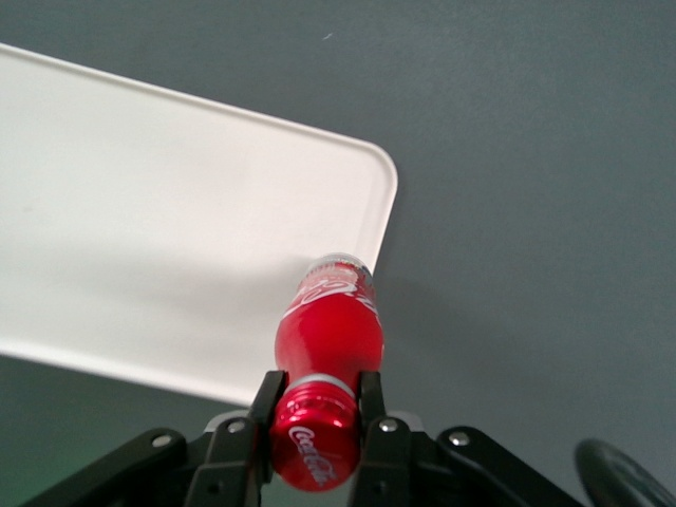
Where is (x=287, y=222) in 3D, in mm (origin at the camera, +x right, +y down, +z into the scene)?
(-49, -28, 360)

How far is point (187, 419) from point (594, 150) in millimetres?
462

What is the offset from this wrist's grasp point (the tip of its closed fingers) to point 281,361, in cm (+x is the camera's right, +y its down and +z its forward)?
(-1.4, -1.1, 0.5)

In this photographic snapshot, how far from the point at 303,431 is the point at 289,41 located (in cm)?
30.6

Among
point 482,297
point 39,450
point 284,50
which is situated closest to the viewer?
point 284,50

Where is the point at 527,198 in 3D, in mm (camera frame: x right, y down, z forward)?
(166, -50, 364)

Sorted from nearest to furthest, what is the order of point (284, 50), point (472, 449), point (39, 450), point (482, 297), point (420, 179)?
point (472, 449) → point (284, 50) → point (420, 179) → point (482, 297) → point (39, 450)

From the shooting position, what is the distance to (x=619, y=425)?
1.395ft

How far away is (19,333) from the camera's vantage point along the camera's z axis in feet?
1.247

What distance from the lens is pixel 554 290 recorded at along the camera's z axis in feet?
1.270

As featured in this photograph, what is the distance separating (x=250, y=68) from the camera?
1.080 ft

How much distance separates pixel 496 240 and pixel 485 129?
100 mm

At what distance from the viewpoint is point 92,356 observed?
0.389 meters

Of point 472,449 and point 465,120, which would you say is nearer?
point 472,449

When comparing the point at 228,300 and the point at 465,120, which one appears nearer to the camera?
the point at 465,120

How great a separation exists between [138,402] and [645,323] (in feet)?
1.676

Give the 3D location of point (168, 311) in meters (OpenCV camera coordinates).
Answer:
(-0.162, 0.053, 0.378)

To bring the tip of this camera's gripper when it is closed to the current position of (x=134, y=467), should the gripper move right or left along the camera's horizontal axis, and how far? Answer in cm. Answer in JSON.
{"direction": "left", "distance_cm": 3.9}

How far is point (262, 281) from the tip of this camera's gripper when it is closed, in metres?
0.229

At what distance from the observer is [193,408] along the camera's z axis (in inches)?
15.95

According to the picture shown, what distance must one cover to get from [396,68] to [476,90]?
0.070 m

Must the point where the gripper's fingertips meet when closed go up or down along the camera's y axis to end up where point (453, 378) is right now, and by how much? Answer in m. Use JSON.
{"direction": "down", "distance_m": 0.071}

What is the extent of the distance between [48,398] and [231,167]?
29.9 centimetres

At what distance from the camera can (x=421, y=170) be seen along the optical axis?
35.5cm

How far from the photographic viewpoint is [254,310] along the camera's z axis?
0.379 meters

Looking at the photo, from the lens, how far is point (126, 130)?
338 millimetres

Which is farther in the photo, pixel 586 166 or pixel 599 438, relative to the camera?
pixel 599 438
